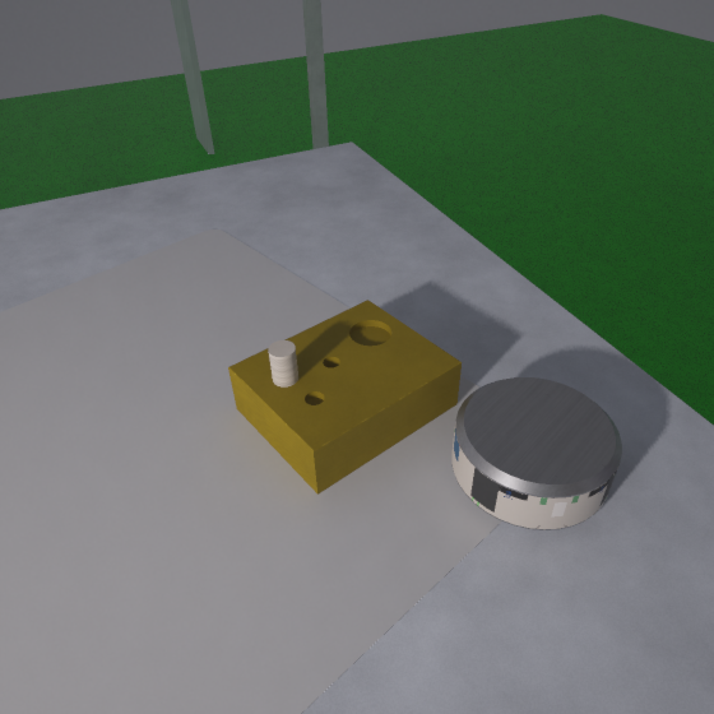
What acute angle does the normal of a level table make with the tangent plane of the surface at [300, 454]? 0 degrees
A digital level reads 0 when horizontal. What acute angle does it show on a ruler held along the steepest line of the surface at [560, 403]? 0 degrees
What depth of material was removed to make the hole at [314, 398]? 0.5 centimetres
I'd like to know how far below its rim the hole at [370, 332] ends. 0.5 centimetres
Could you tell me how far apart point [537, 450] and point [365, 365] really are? 11.0 centimetres
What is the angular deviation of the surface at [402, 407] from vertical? 1 degree
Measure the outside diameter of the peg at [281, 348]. 1.5 centimetres
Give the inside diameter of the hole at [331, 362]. 1.0 centimetres
